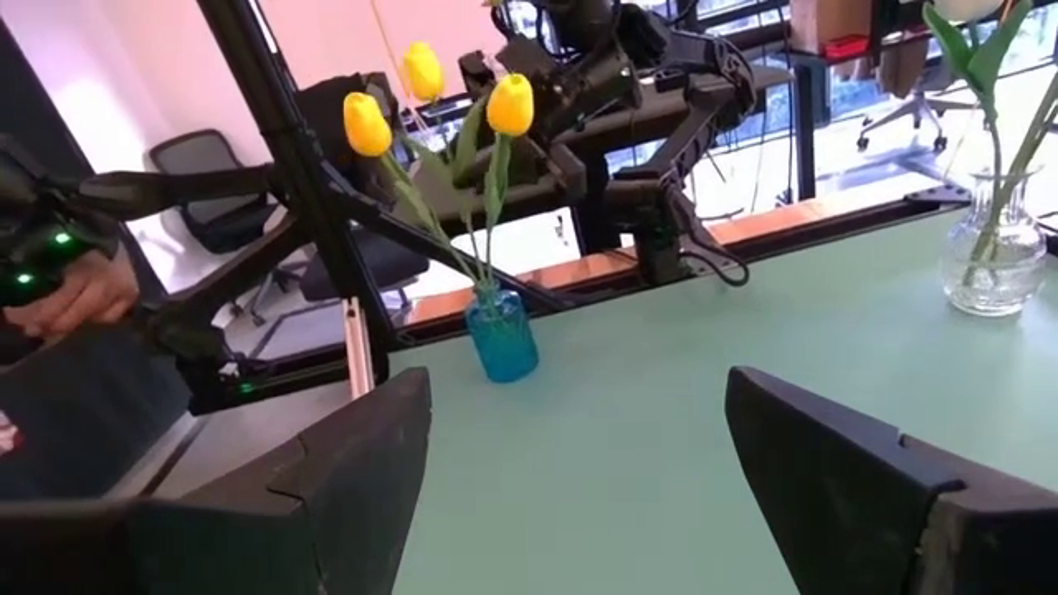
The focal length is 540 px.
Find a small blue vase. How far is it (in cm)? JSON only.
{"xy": [498, 321], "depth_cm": 55.4}
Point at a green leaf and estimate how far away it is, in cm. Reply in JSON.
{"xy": [989, 55], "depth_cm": 34.6}
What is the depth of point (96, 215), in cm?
57.8
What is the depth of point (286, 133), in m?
0.547
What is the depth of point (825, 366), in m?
0.477
